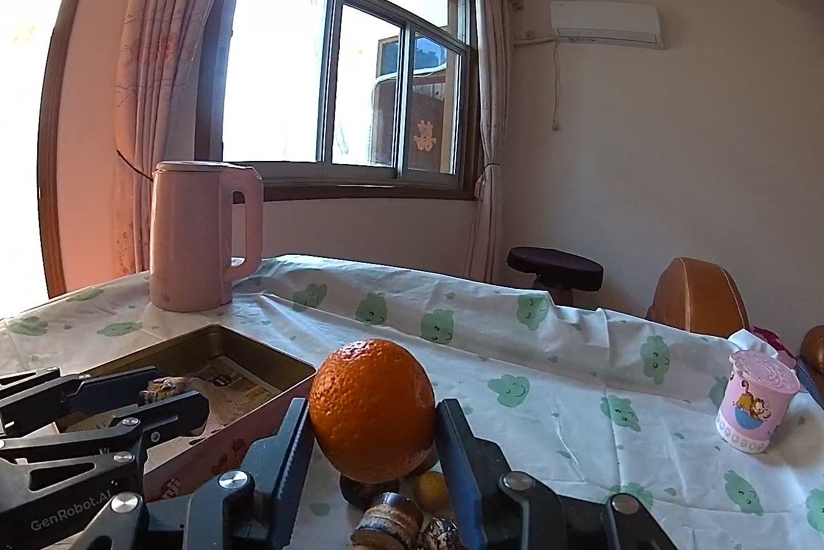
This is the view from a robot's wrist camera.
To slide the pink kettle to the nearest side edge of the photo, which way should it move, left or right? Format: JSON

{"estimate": "left"}

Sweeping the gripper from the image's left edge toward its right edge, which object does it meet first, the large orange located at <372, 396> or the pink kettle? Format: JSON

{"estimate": "the pink kettle"}

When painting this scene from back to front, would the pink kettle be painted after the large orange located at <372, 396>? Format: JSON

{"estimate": "no"}

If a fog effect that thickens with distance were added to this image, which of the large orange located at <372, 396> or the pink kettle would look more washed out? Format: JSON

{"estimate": "the pink kettle"}

